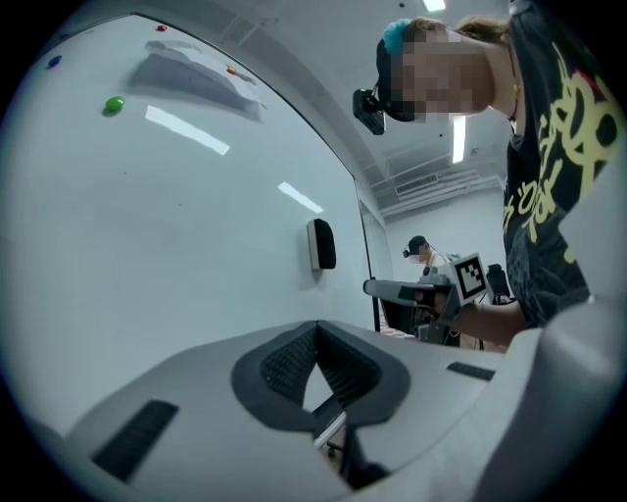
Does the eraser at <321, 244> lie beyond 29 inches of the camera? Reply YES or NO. NO
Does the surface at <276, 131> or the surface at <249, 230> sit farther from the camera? the surface at <276, 131>
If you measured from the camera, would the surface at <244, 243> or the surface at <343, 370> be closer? the surface at <343, 370>
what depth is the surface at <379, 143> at 103.5 inches
